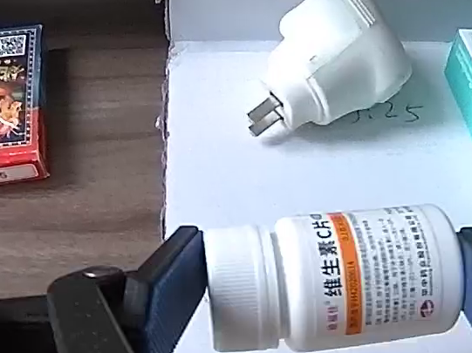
Hey, which is nearer the camera, the pill bottle or the tray? Reply in plain English.
The pill bottle, by the look of it.
Based on this photo, what's the distance between the pill bottle at pixel (334, 277) and the tray at pixel (194, 196)? Reply in plain English.
Approximately 15.1cm.
the pill bottle how wide
Reply in plain English.
My estimate is 2.9cm.
Determine the length of the pill bottle. Reply in plain English.
It comes to about 5.3cm.
